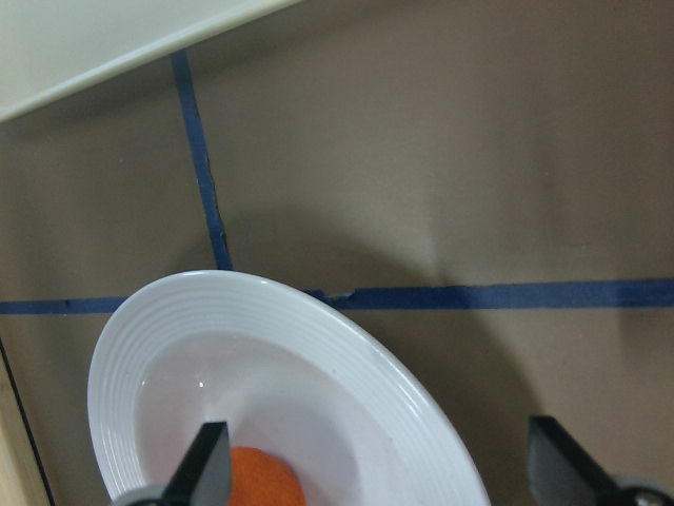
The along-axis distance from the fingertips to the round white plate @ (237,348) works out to 3 in.
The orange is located 4 in from the end effector's fingertips.
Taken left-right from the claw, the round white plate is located 2 in left.
